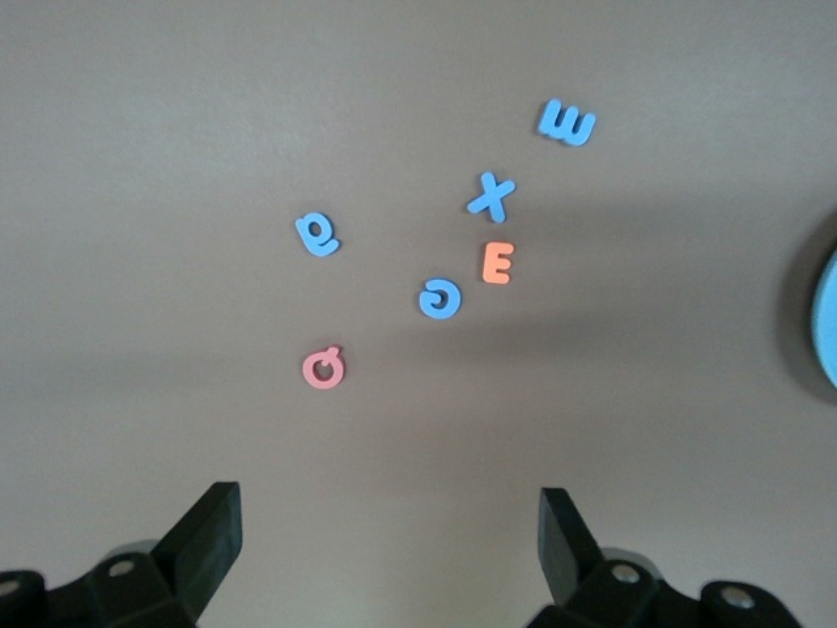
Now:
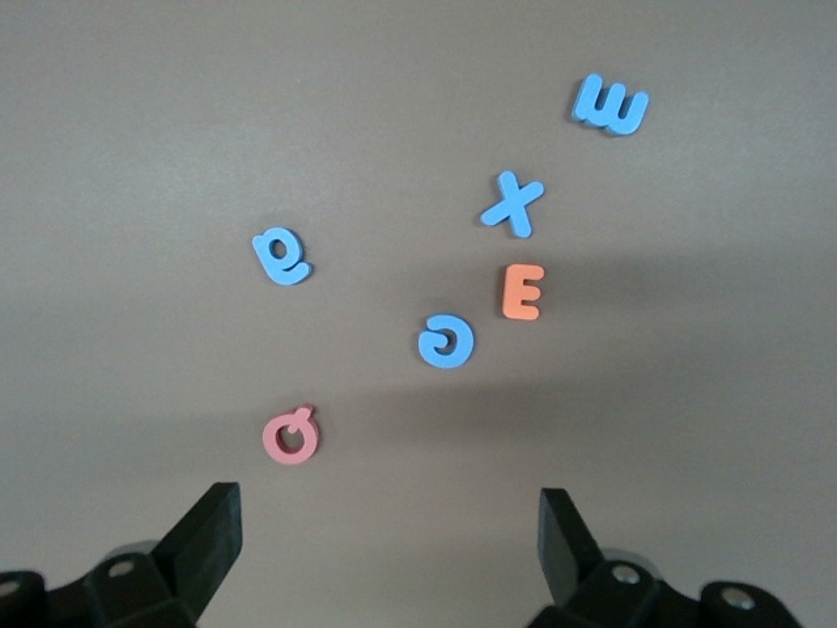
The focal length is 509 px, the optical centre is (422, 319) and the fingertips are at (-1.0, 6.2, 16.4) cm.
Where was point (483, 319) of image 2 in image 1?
[468, 283]
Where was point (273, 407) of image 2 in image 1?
[310, 347]
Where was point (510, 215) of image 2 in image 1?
[489, 205]
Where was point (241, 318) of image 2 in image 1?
[286, 280]
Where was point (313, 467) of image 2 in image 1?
[340, 391]
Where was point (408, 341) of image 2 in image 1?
[411, 298]
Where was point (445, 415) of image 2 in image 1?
[441, 352]
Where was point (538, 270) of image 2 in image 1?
[509, 246]
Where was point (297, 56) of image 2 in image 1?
[329, 79]
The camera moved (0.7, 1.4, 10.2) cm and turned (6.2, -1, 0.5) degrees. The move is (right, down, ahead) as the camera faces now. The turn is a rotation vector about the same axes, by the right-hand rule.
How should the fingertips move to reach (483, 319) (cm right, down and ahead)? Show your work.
In image 1: (468, 283)
Lens distortion: small, but the shift is too small to rely on once the turn is undone
Depth ≈ 30.4 cm
Right of the camera = (x − centre x) × depth / focal length = (483 − 422) × 30.4 / 509 = 3.6 cm
Down from the camera = (y − centre y) × depth / focal length = (319 − 319) × 30.4 / 509 = 0.0 cm
From the fingertips = (right, down, depth) − fingertips = (3.6, 0.0, 30.4) − (-1.0, 6.2, 16.4) = (4.6, -6.2, 14.0) cm
Between the fingers? no
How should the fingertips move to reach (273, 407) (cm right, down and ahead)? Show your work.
In image 1: (310, 347)
Lens distortion: small
With the camera's turn undone = (310, 347) rotated by (-6.2, 1, -0.5) degrees = (318, 404)
Disparity in x = 318 − 273 = 45 px
Pixels from centre = 318 − 422 = -104 px
Depth = (focal length × move right − pixels from centre × move ahead) / disparity = (509 × 0.7 − (-104) × 10.2) / 45 = (356.3 − (-1060.8)) / 45 = 1417.1 / 45 = 31.5 cm
Right of the camera = (x − centre x) × depth / focal length = (273 − 422) × 31.5 / 509 = -9.2 cm
Down from the camera = (y − centre y) × depth / focal length = (407 − 319) × 31.5 / 509 = 5.4 cm
From the fingertips = (right, down, depth) − fingertips = (-9.2, 5.4, 31.5) − (-1.0, 6.2, 16.4) = (-8.2, -0.8, 15.1) cm
Between the fingers? no
